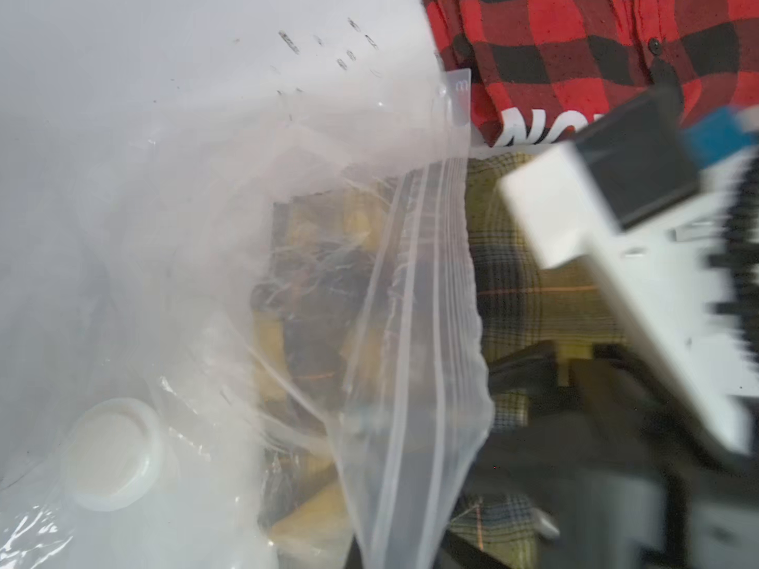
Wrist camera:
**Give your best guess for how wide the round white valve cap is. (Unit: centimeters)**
5.6 cm.

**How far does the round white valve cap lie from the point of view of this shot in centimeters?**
19.7 cm.

